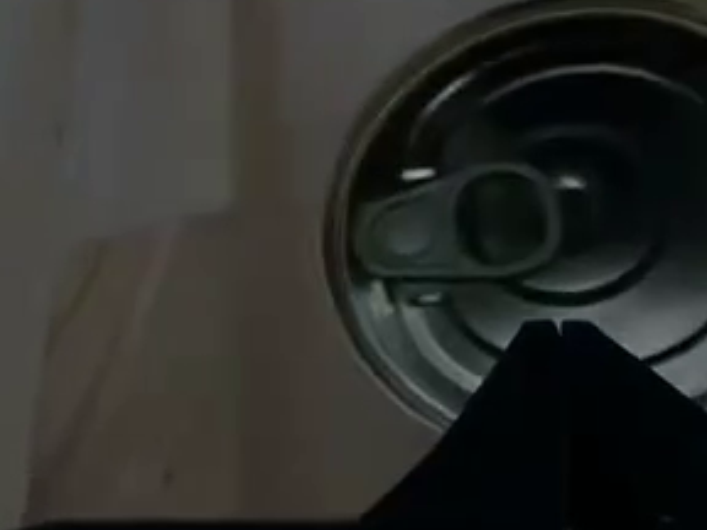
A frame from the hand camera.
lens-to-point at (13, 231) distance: 208 mm.
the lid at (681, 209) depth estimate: 144 mm.
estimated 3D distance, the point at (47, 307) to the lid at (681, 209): 141 mm.
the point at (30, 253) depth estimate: 203 mm.
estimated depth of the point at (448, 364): 153 mm.
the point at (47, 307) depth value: 194 mm.
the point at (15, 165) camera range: 219 mm.
